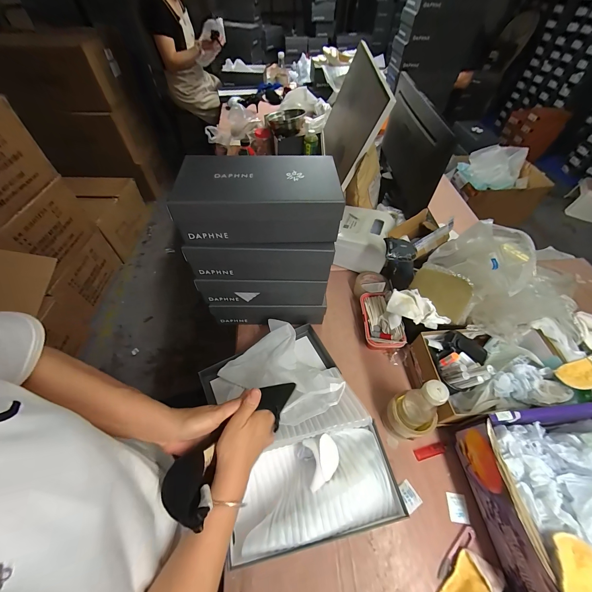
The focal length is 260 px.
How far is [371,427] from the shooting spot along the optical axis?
0.53 m

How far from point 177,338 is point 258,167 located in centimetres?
122.7

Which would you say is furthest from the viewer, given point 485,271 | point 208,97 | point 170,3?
point 208,97

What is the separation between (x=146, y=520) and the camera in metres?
0.30

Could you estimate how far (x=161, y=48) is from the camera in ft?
4.55

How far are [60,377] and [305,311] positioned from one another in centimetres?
48.3

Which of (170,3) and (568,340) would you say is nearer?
(568,340)

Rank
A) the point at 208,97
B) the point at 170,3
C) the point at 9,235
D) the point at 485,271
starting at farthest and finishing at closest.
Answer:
the point at 208,97 > the point at 170,3 > the point at 9,235 > the point at 485,271

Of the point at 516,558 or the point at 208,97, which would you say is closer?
the point at 516,558

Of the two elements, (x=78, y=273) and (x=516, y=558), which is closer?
(x=516, y=558)

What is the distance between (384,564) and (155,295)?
158.7 cm

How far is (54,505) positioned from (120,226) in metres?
1.68

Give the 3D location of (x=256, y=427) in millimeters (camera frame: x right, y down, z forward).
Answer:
(-59, 194, 389)

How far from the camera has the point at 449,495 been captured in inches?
20.57

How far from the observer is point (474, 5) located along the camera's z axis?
1.13m

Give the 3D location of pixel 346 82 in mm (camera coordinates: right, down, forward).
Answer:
(210, -895, 1102)

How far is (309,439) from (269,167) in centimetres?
52.3

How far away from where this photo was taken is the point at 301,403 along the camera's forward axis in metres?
0.54

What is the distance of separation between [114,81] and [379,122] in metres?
1.67

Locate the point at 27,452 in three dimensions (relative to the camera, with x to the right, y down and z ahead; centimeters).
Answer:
(-20.4, 11.9, 20.0)

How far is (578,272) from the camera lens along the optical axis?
2.850ft

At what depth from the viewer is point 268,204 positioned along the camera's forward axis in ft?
1.47

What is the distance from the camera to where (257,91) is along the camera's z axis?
1652 millimetres
